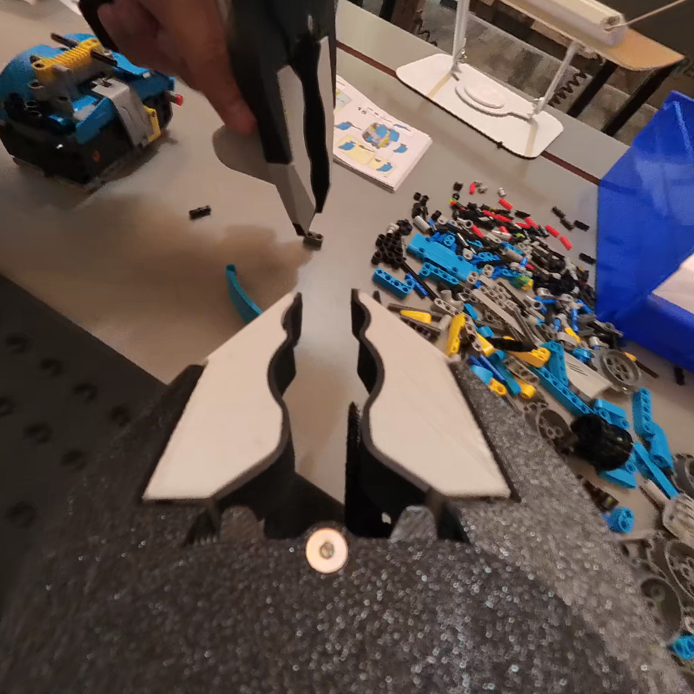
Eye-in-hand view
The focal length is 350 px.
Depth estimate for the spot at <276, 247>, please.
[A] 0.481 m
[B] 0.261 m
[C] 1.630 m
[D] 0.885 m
[B]
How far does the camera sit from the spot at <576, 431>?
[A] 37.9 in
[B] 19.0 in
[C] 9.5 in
[C]
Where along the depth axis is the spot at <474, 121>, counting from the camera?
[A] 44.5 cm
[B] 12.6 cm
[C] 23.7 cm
[A]
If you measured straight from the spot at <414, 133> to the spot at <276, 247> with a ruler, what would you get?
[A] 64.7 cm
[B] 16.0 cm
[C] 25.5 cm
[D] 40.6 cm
[C]
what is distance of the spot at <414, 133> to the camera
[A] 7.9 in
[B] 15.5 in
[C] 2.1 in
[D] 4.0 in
[B]
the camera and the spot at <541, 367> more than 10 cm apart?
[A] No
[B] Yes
[B]
